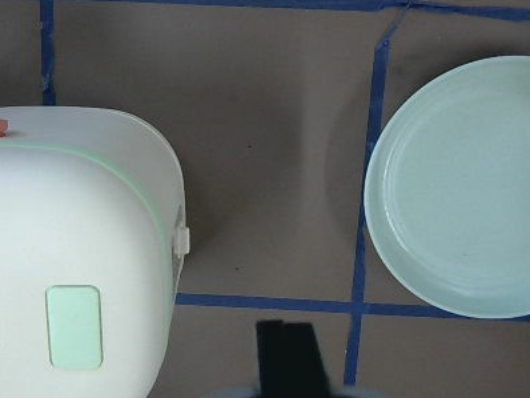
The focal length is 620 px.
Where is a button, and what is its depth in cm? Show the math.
Position in the image: (73, 326)
Endpoints: (49, 328), (100, 326)
Size in pixels = √((100 − 49)² + (328 − 326)²) = 51 px
Physical size ≈ 2.5 cm
Distance from the camera = focal length × physical size / size in pixels = 620 × 2.5 / 51 = 30.4 cm
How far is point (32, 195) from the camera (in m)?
0.29
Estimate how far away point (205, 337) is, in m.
0.50
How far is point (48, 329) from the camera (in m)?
0.30
